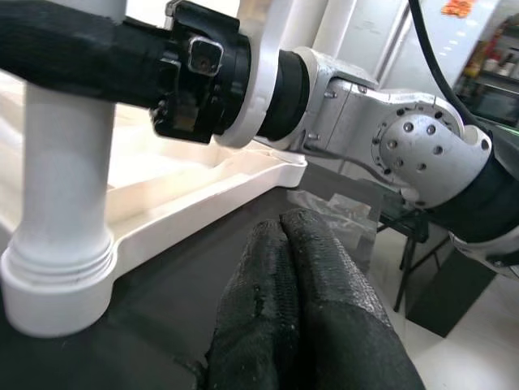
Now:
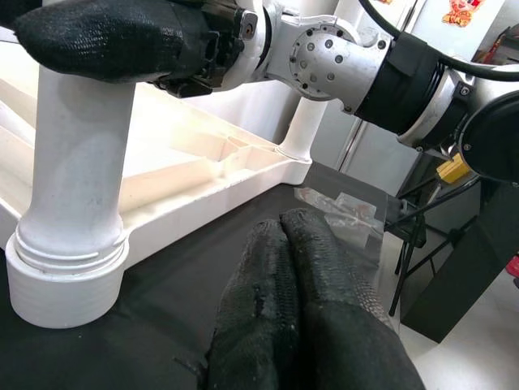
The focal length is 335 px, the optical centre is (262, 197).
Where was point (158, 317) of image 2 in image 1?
[148, 323]
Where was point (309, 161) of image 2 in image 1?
[304, 163]
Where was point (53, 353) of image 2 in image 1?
[46, 361]
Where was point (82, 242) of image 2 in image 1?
[70, 255]
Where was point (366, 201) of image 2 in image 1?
[361, 201]
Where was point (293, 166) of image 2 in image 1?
[288, 170]
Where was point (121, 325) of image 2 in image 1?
[111, 332]
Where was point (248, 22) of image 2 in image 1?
moved
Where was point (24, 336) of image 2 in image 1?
[18, 346]
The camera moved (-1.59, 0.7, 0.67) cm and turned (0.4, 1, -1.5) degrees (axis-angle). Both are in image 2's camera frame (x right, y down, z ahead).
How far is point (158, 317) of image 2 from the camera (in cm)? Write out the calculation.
Same point in image 1: (148, 323)
Lens distortion: small
Without the rotation = (148, 323) rotated by (-0.4, -1, 1.5) degrees = (138, 323)
Parallax in x = 138 - 158 = -20 px
Pixels from centre = 138 - 262 = -124 px
Depth = (focal length · move right - pixels from centre · move ahead) / parallax = (335 · (-1.59) - (-124) · 0.67) / (-20) = (-532.65 - (-83.08)) / (-20) = -449.57 / (-20) = 22.5 cm
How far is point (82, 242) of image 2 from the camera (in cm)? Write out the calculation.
Same point in image 1: (70, 255)
Lens distortion: small
Without the rotation = (70, 255) rotated by (-0.4, -1, 1.5) degrees = (60, 253)
Parallax in x = 60 - 82 = -22 px
Pixels from centre = 60 - 262 = -202 px
Depth = (focal length · move right - pixels from centre · move ahead) / parallax = (335 · (-1.59) - (-202) · 0.67) / (-22) = (-532.65 - (-135.34)) / (-22) = -397.31 / (-22) = 18.1 cm
